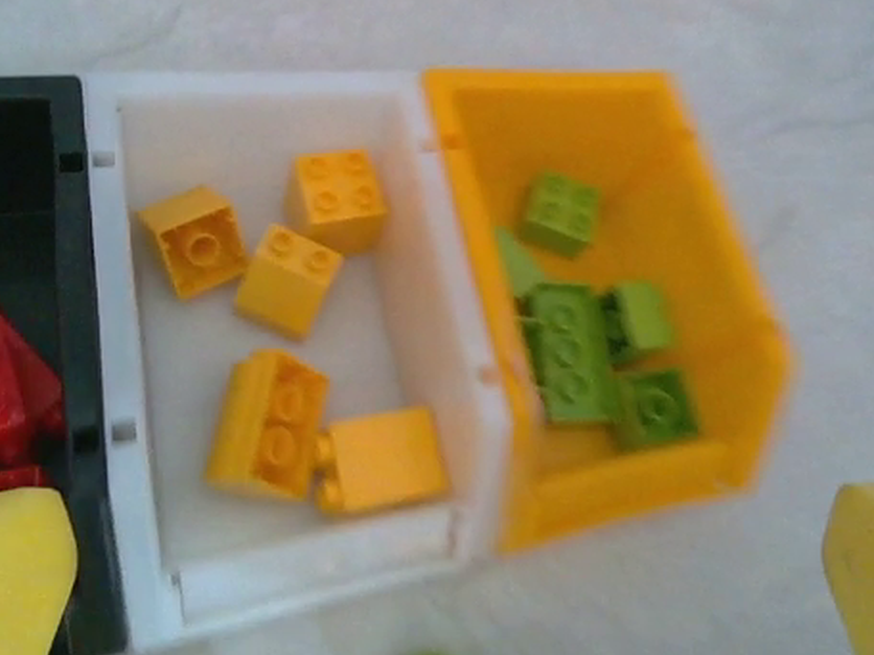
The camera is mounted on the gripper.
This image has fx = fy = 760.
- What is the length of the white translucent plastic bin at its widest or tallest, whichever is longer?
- 18.3 cm
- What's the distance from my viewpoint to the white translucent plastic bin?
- 22.9 cm
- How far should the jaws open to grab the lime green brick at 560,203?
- 3.4 cm
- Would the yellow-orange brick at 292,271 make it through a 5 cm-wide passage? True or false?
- True
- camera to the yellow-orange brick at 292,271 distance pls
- 29.3 cm
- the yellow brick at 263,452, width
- 3.6 cm
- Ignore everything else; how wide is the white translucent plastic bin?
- 11.9 cm
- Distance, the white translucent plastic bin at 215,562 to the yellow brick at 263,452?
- 4.2 cm
